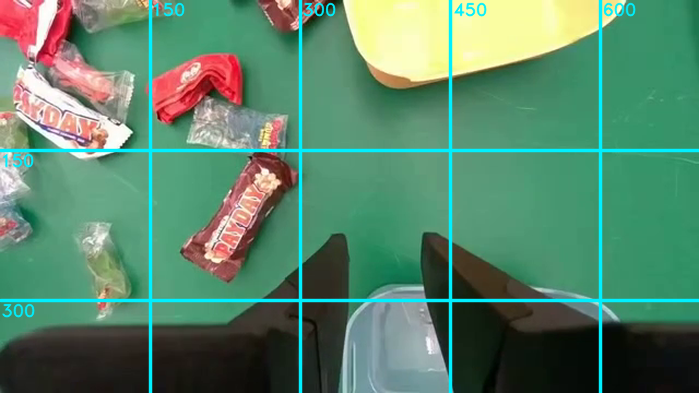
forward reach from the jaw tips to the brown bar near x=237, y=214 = 12.8 centimeters
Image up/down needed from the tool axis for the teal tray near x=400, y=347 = down
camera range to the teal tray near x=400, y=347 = 25.3 centimeters
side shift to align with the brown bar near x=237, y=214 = 8.6 centimeters left
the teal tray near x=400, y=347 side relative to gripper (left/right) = right
